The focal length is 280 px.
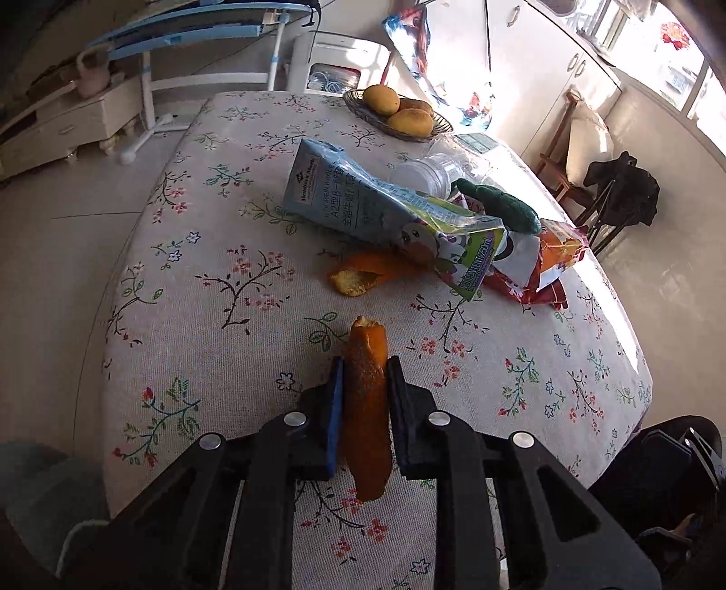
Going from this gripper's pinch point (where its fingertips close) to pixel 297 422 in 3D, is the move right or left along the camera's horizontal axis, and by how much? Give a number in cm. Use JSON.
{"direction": "left", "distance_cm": 1.9}

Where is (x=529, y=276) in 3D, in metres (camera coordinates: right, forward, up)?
(0.113, 0.164, 0.013)

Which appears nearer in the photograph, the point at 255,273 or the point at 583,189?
the point at 255,273

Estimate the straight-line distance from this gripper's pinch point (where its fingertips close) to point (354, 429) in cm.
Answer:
3.6

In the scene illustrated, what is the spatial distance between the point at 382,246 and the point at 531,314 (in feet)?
0.433

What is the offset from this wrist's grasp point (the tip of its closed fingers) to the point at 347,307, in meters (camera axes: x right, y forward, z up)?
(-0.007, 0.019, 0.029)

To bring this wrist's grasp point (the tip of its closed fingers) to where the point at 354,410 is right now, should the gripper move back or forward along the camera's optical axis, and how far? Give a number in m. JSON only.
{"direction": "back", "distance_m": 0.028}

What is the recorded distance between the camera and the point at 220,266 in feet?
0.459

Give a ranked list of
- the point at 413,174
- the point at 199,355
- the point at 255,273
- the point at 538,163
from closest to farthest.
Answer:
1. the point at 199,355
2. the point at 255,273
3. the point at 413,174
4. the point at 538,163

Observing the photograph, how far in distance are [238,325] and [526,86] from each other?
4.632 feet

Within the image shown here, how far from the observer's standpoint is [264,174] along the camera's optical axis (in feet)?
0.630

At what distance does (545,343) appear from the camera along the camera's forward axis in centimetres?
17.5

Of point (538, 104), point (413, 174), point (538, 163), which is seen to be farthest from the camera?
point (538, 163)

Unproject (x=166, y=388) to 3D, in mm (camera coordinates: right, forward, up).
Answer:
(-87, 98, -42)

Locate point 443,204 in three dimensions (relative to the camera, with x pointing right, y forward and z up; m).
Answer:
(0.046, 0.146, 0.051)

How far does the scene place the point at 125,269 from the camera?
0.120m

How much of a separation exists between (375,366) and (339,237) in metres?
0.095

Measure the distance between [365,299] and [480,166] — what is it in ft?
0.492

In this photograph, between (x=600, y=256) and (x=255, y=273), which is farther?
(x=600, y=256)

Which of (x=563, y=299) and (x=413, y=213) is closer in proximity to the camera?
(x=413, y=213)

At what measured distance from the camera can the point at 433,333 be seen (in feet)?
0.506

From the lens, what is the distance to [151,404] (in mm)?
91

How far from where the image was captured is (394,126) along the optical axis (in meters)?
0.278

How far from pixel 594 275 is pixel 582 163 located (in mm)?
1112

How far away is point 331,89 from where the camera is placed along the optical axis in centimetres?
89.0

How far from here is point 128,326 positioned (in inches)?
4.09

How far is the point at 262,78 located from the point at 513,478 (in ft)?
4.101
